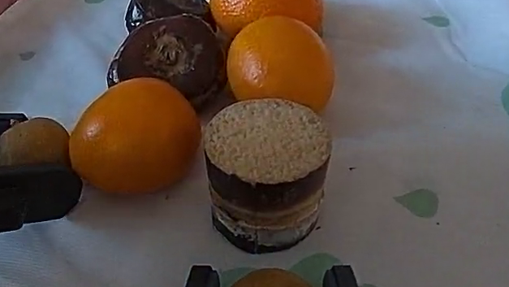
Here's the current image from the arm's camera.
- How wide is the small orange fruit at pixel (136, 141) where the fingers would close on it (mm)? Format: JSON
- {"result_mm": 39}
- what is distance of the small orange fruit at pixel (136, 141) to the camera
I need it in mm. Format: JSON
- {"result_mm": 139}
